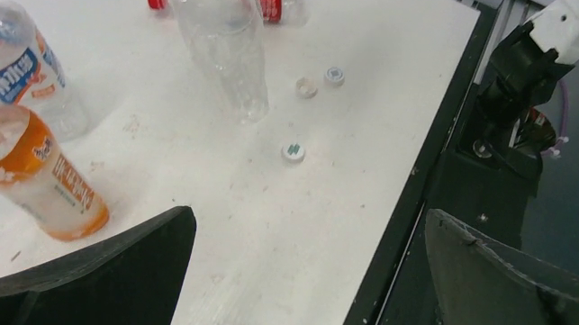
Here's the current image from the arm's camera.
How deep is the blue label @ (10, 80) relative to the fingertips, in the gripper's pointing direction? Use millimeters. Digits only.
220
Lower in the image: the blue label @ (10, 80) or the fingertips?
The fingertips.
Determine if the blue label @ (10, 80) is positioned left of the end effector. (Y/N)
Y.
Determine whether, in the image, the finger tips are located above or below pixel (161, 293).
Above.
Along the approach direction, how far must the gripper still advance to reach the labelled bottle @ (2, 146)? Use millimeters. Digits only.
106
